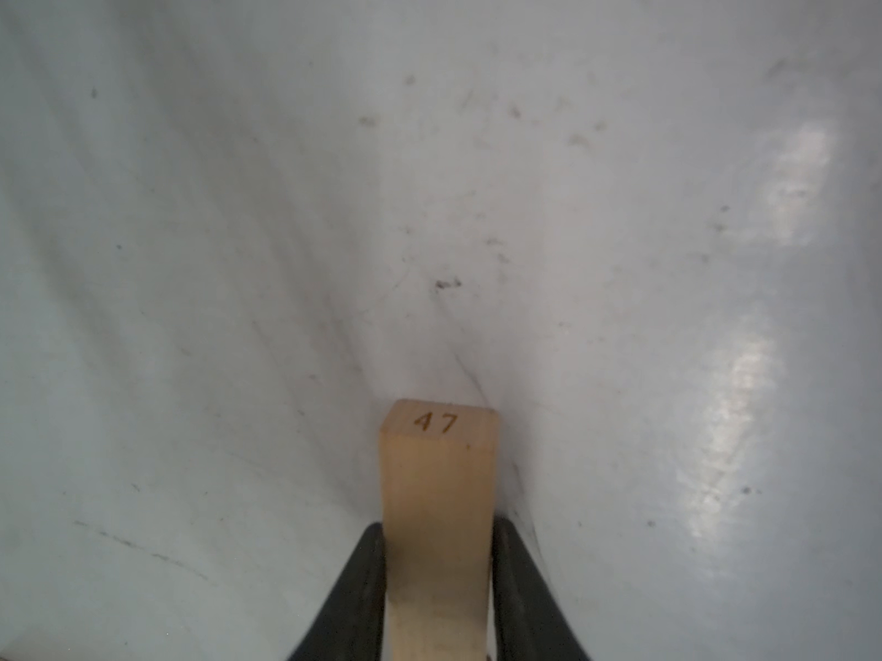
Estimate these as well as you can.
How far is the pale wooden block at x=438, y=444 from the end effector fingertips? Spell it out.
Four centimetres

